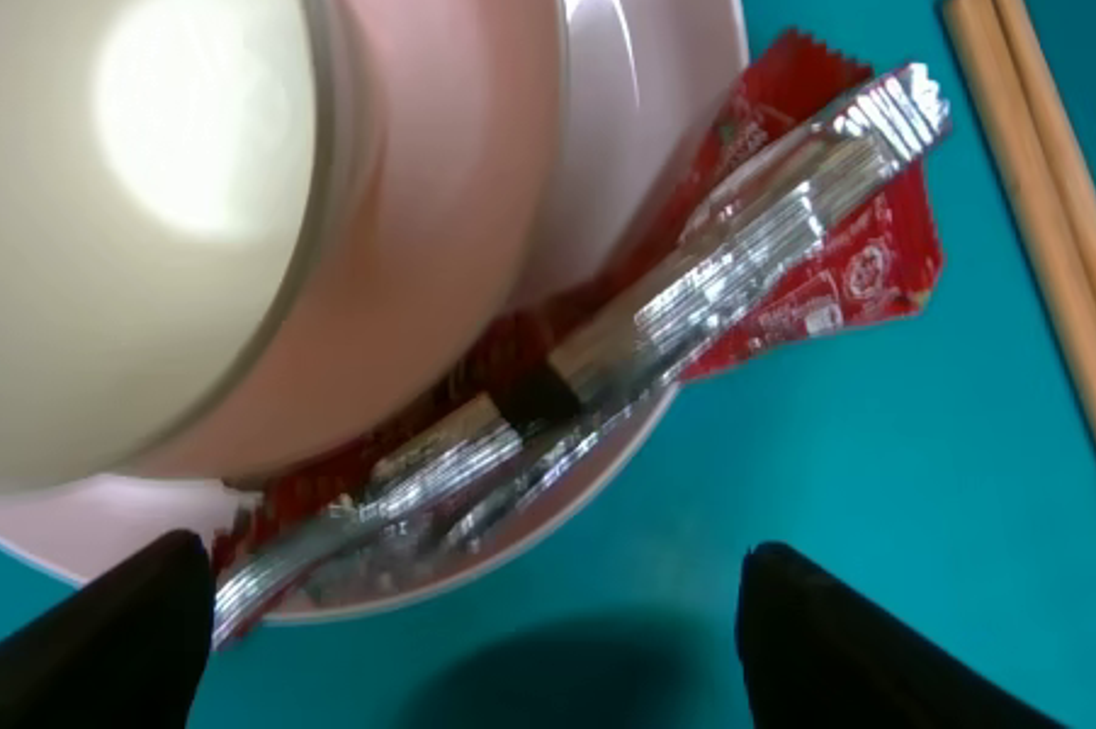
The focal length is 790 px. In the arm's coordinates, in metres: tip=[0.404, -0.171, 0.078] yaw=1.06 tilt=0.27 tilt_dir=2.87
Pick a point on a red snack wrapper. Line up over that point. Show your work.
Red snack wrapper: pixel (861, 283)
Spot straight below the gripper: (483, 481)
Error right in the picture ~ 0.059 m
Error up in the picture ~ 0.030 m
Picture right, in the arm's axes = (cos(yaw), sin(yaw)) = (cos(1.06), sin(1.06)) = (0.489, 0.872)
Picture up, in the arm's axes = (-sin(yaw), cos(yaw)) = (-0.872, 0.489)
Move = error right * picture right + error up * picture up = 0.059 * (0.489, 0.872) + 0.030 * (-0.872, 0.489) = (0.003, 0.066) m
New position = tip + move = (0.404, -0.171) + (0.003, 0.066) = (0.407, -0.105) m
Length of the move = sqrt(0.003**2 + 0.066**2) = 0.066 m
Lined up already (within 0.02 m)? 0.066 >= 0.02, so no
